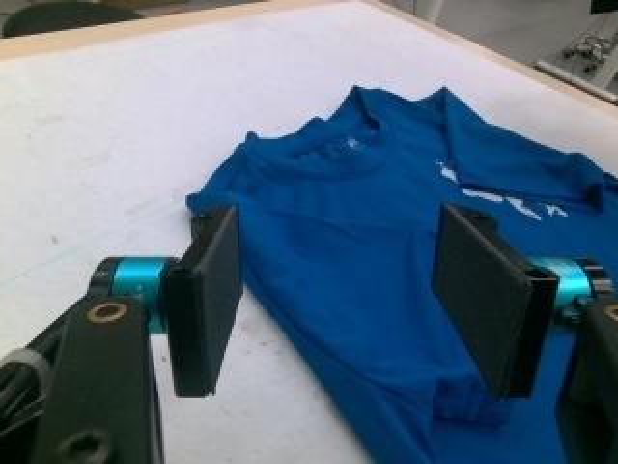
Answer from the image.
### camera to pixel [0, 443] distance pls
54 millimeters

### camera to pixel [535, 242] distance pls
276 millimeters

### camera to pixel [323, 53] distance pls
438 millimeters

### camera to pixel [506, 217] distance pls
290 millimeters

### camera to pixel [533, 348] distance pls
75 millimeters

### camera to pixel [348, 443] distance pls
166 millimeters

